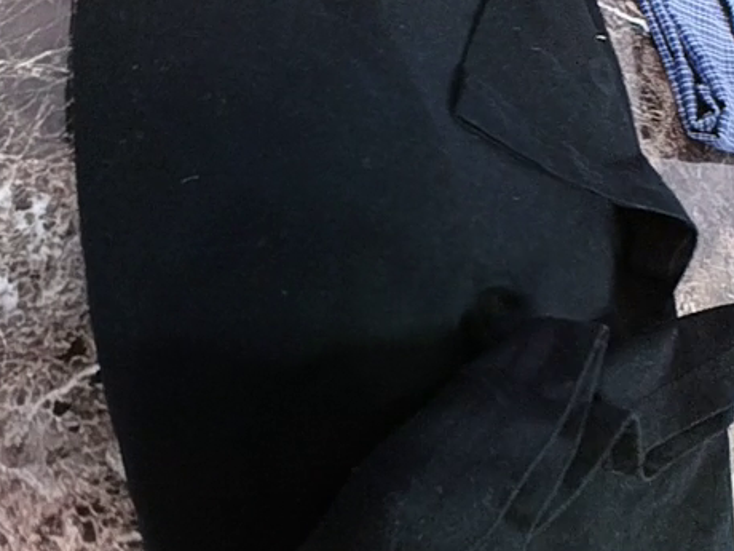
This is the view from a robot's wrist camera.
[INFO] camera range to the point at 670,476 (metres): 0.225
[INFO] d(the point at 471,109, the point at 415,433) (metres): 0.109
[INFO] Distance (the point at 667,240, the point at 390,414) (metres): 0.151
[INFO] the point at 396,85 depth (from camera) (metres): 0.164
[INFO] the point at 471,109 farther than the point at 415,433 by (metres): 0.040
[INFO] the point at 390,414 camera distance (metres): 0.149
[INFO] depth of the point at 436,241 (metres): 0.165
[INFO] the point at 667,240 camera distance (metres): 0.214
